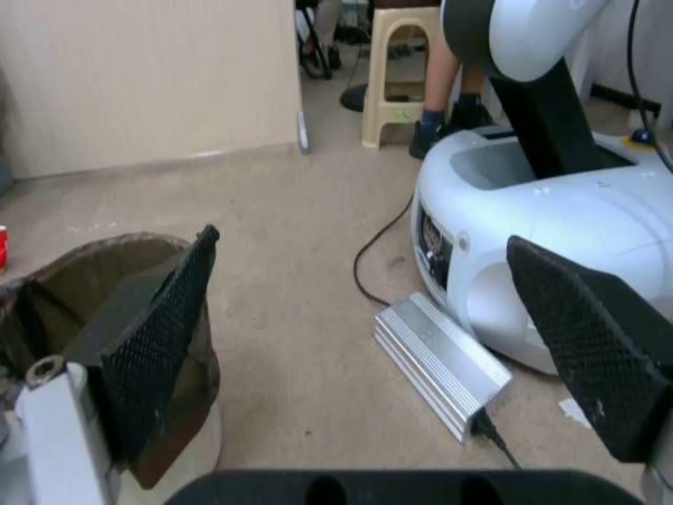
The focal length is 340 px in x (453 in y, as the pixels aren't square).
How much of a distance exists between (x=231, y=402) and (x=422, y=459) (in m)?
0.348

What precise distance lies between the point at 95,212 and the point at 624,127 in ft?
7.539

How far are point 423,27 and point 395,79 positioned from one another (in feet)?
1.419

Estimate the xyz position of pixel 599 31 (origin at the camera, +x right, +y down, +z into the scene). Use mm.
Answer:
(1426, -917, 1864)

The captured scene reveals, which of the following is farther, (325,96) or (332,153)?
(325,96)

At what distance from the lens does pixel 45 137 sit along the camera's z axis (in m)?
1.359

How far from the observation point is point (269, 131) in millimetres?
1547

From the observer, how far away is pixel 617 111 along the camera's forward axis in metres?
1.797

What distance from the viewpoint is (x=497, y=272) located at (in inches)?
23.58

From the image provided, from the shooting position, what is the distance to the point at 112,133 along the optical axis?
140.8 centimetres

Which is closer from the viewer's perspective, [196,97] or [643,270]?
[643,270]

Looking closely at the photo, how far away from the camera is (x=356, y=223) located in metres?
1.077

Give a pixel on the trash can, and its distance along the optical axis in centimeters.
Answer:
(85, 296), 51.6 centimeters

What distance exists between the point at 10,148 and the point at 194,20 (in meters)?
0.833

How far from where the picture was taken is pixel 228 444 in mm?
570

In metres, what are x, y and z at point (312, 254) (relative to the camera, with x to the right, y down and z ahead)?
(-0.076, 0.002, 0.967)

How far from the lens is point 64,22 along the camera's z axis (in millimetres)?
1236

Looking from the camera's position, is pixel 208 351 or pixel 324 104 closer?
pixel 208 351
